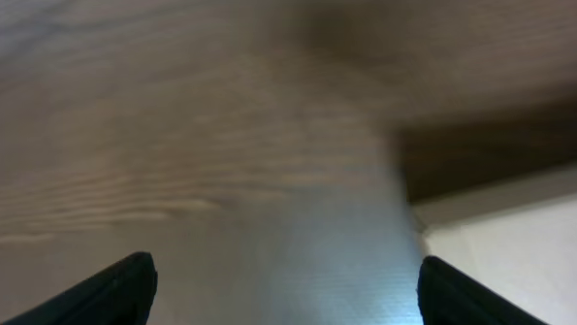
1. Please report the distance between the lens and the surface at 416,198. Answer in m. A rough figure will do.
0.27 metres.
2. What depth would a depth sensor at the camera report for the surface at 301,107 in m? A rough figure will do.
0.29 metres.
3. If you stretched a string from the surface at 469,180 straight to the surface at 292,86, how long would it be in m? A rough figure will do.
0.17 metres.
4. What's the camera's distance to the surface at 378,72 in m? A rough figure will do.
0.28 metres.
